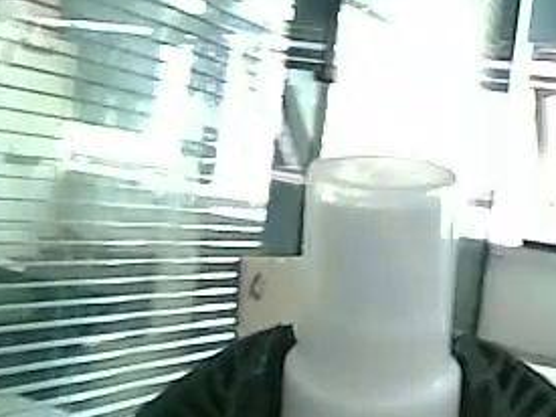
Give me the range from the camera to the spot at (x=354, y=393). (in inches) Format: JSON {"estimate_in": 4.8}
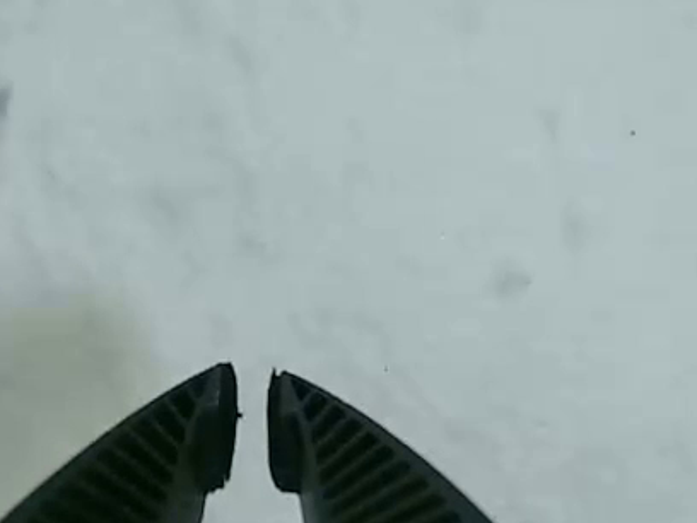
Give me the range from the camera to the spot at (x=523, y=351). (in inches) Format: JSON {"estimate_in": 7.6}
